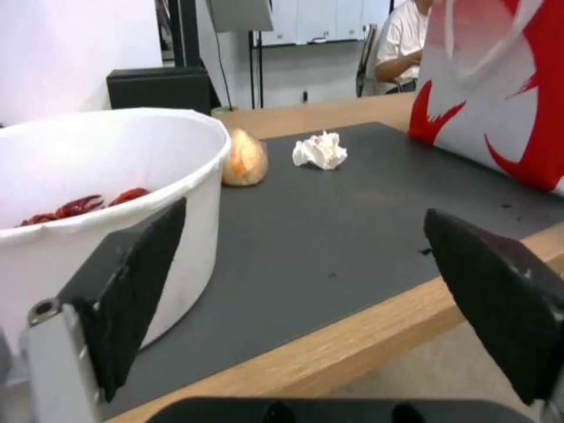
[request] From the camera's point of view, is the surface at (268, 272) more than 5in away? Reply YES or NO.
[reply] YES
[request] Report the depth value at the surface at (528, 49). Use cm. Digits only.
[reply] 33.5
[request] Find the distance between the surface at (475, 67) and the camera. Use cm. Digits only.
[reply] 39.0
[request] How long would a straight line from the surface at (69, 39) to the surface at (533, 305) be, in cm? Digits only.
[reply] 82.0
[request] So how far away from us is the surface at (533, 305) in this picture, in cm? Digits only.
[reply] 7.1
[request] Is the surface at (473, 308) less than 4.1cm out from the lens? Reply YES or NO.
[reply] NO
